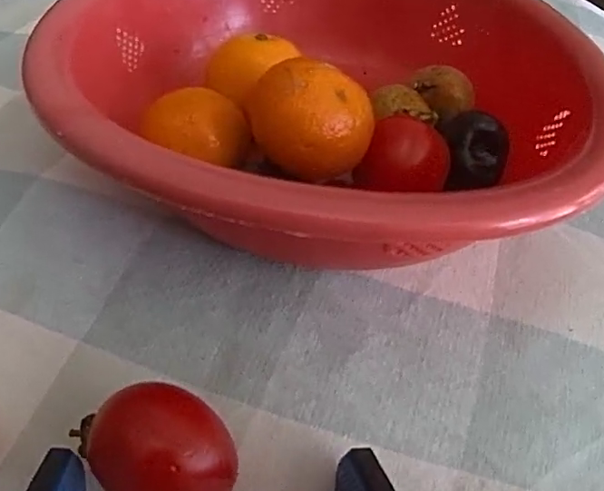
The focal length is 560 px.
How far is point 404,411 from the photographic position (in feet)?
0.453

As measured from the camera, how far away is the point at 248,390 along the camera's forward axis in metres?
0.139

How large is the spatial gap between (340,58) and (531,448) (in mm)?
183

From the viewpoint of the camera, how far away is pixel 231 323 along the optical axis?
0.503 ft

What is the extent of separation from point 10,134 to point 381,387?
0.591 feet

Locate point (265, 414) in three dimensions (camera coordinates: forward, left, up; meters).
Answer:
(0.135, 0.009, -0.042)

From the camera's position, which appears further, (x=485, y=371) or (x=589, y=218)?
(x=589, y=218)

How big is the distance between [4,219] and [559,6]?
38.7cm

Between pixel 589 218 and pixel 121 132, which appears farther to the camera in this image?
pixel 589 218

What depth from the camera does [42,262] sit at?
0.539ft

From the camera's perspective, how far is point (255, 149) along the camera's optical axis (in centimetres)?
17.5

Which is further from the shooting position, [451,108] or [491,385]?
[451,108]

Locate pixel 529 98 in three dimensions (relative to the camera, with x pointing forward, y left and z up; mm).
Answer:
(197, -88, 58)

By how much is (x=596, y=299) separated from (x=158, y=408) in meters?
0.145

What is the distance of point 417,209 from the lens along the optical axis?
4.24 inches

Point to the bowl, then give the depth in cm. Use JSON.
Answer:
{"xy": [550, 216], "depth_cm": 11.2}

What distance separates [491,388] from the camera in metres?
0.144

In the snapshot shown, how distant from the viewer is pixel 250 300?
0.159 meters

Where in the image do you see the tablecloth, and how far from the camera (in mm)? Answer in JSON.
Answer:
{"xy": [522, 416], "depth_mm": 139}
